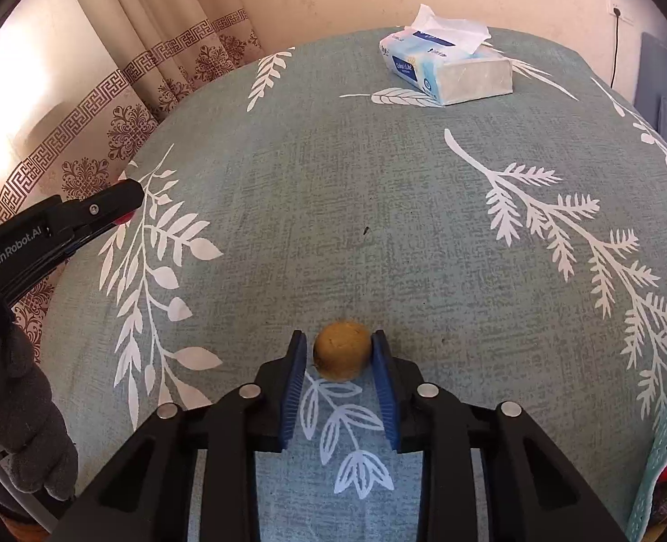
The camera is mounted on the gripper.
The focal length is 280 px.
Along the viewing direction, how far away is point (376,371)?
Looks like 104 millimeters.
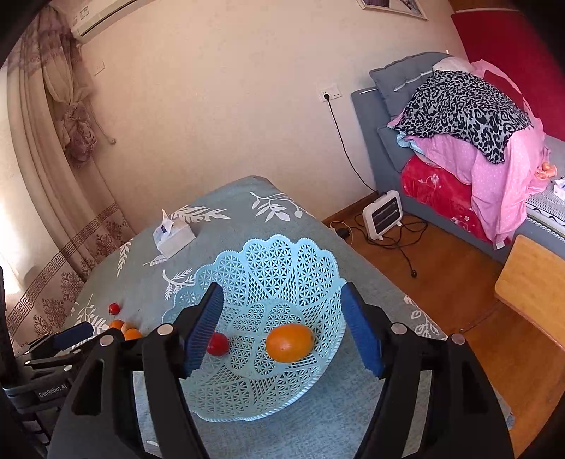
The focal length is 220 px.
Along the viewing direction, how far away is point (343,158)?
Looks like 1433 millimeters.
